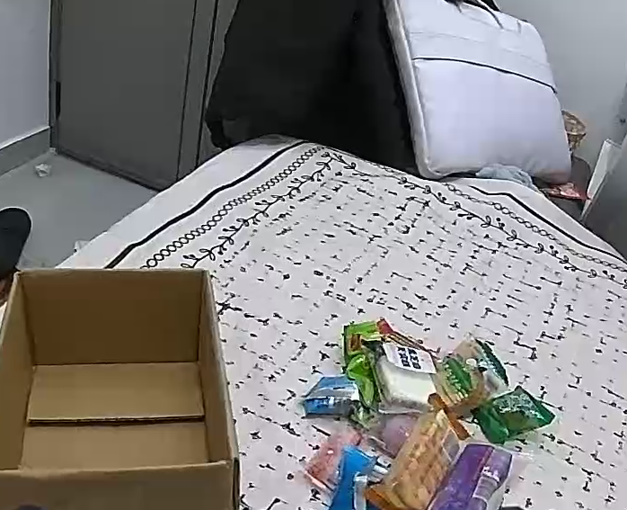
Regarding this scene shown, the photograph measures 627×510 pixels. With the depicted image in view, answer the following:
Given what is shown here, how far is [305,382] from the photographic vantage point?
56.0 cm

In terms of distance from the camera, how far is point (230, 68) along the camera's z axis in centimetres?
90.2

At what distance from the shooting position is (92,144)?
177.2cm

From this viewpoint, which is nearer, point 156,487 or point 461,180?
point 156,487

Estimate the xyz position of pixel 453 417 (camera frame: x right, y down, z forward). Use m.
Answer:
(0.109, 0.123, 0.497)

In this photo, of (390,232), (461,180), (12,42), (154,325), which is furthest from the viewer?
(12,42)

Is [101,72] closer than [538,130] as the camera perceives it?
No

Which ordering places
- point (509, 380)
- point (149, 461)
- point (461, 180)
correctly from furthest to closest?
1. point (461, 180)
2. point (509, 380)
3. point (149, 461)

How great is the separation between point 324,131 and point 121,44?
2.968 feet

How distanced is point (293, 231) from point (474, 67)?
15.99 inches

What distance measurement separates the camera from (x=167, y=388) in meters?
0.522

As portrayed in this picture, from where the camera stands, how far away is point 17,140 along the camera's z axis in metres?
1.678

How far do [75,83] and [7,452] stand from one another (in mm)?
1509

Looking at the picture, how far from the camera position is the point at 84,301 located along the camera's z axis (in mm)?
503

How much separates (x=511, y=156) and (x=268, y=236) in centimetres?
43.8

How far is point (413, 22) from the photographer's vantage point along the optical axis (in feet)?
2.939

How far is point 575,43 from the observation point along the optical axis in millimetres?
1152

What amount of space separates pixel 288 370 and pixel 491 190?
0.443m

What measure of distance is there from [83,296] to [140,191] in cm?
126.0

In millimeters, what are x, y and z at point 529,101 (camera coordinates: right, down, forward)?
(342, -251, 1011)

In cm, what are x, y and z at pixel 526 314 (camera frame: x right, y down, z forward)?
(22.9, 5.9, 69.1)

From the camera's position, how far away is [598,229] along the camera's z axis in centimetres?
100.2

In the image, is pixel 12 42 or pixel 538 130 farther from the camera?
pixel 12 42
